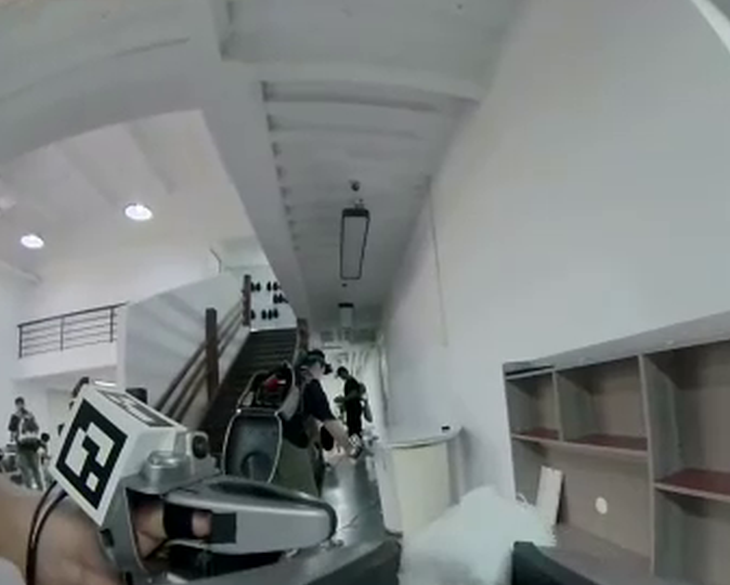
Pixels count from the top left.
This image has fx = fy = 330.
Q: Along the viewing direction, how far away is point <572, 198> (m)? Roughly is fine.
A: 0.93 m
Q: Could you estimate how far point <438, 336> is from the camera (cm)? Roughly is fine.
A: 239 cm
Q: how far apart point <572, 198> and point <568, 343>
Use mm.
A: 476 mm
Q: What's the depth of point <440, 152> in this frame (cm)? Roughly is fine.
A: 234 cm
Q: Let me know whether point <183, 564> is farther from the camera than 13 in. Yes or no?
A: No
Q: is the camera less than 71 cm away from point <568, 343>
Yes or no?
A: No
